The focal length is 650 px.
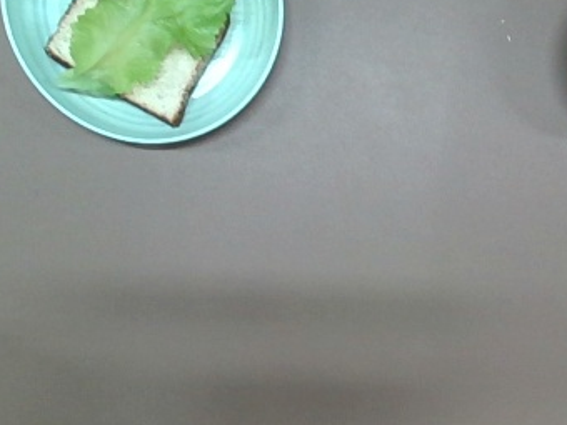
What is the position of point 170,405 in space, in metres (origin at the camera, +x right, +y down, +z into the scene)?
(-0.093, 0.161, 0.542)

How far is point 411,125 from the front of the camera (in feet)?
1.71

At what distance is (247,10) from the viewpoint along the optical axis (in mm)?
513

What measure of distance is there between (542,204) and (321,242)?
18.8 cm

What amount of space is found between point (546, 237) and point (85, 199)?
37.5 centimetres

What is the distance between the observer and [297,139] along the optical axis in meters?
0.53

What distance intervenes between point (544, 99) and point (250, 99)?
0.776 ft

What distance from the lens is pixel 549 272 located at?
0.52 metres

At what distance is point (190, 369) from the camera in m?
0.54

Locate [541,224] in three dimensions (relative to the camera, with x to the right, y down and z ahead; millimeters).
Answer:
(216, 9, 522)

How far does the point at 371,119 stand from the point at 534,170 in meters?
0.14

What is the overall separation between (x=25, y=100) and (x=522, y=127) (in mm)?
390

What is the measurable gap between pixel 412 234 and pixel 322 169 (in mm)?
91

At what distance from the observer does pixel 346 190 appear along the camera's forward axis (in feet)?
1.73

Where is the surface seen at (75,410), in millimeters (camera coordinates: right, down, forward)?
(-169, 164, 546)

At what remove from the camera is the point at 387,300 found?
20.84 inches

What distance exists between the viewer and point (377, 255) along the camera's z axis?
0.53 m

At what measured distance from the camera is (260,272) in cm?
53.3
